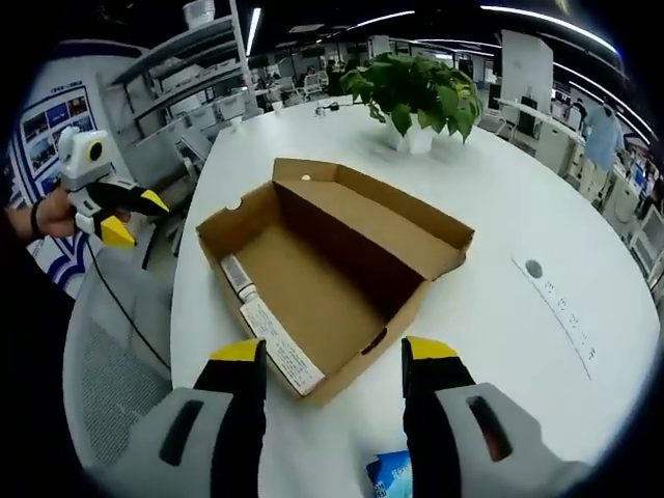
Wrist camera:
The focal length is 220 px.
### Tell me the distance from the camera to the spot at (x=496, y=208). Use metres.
0.363 m

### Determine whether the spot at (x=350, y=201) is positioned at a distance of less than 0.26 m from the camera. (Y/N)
N

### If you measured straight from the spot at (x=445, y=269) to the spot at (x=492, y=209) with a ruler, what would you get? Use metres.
0.303 m

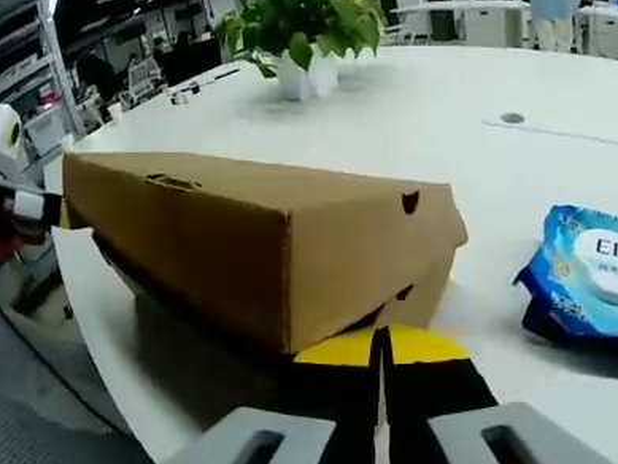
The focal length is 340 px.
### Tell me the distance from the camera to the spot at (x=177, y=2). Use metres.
4.781 m

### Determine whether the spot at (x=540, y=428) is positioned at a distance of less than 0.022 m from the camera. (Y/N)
N

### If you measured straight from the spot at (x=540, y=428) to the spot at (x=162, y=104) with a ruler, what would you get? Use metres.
1.473 m

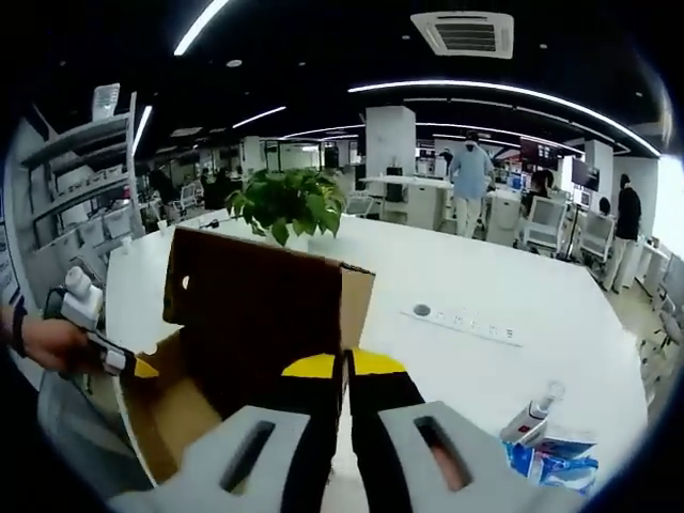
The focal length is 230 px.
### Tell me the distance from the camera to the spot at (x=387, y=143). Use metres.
5.021 m

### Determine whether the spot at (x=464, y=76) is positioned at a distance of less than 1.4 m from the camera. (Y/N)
N

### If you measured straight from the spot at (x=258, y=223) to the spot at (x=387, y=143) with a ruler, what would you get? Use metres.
5.264 m

